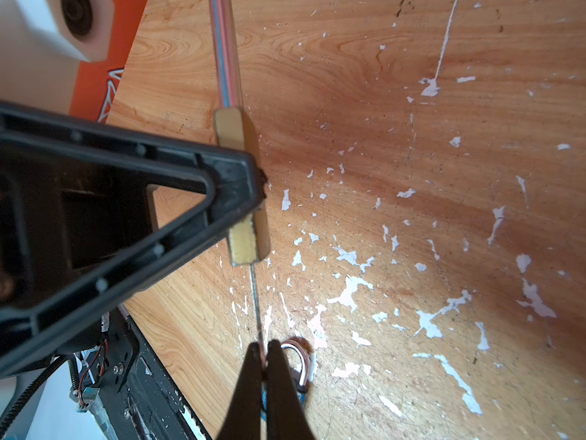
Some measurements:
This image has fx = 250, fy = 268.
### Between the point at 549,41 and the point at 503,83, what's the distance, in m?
0.029

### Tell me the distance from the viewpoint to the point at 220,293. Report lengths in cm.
26.2

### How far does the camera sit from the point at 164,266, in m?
0.062

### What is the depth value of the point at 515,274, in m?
0.162

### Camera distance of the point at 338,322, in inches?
8.0

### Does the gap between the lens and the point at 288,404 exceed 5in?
no

